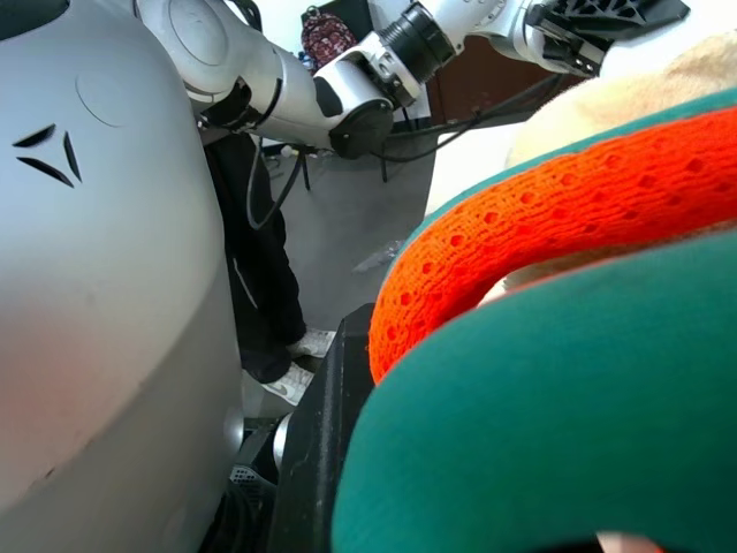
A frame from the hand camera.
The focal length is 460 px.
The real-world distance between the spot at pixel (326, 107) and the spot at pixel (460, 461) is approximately 0.370 meters.
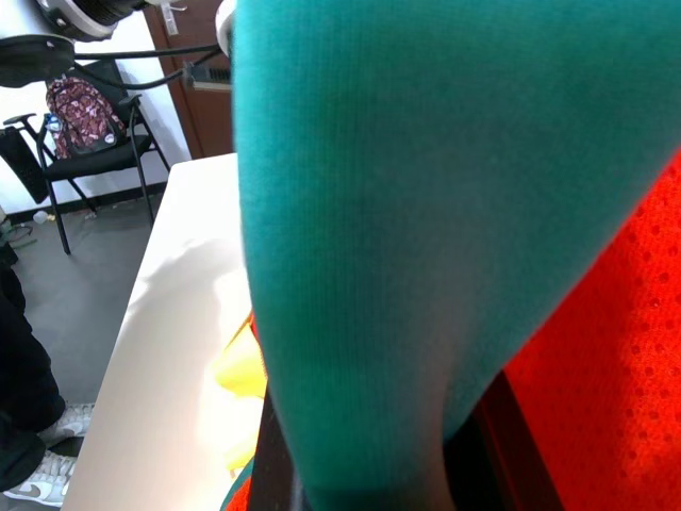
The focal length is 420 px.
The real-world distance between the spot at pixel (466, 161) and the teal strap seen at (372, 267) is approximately 0.016 meters.
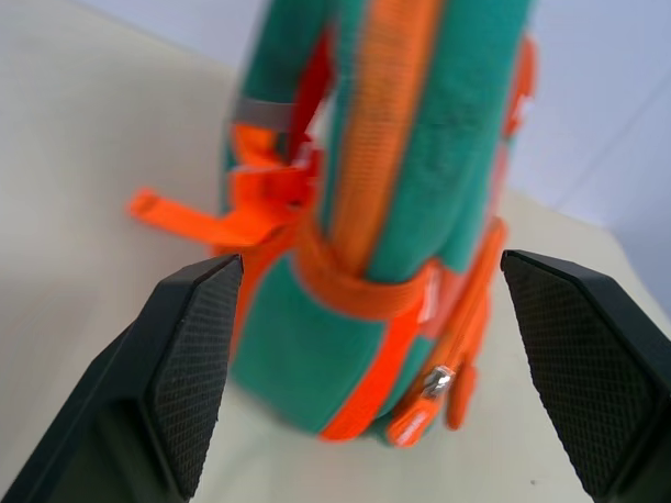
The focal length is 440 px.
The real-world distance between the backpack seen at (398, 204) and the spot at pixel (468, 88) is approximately 0.030 meters.
